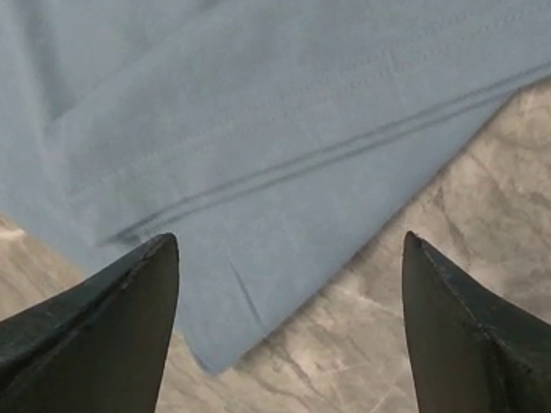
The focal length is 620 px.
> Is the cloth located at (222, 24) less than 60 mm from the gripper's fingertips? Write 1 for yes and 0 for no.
0
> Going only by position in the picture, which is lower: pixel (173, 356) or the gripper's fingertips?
pixel (173, 356)
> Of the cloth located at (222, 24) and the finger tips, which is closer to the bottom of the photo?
the finger tips
